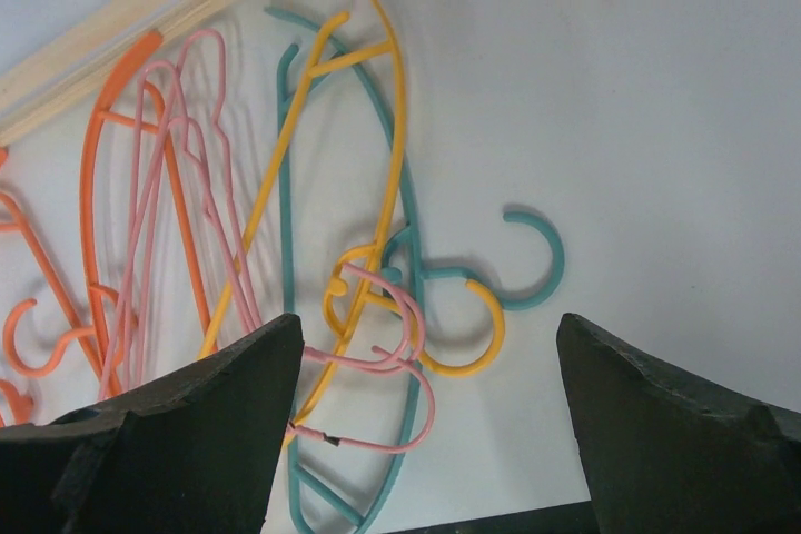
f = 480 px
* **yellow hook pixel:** (501, 330)
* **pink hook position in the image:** (408, 337)
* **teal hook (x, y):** (559, 256)
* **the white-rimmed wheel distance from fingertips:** not in view
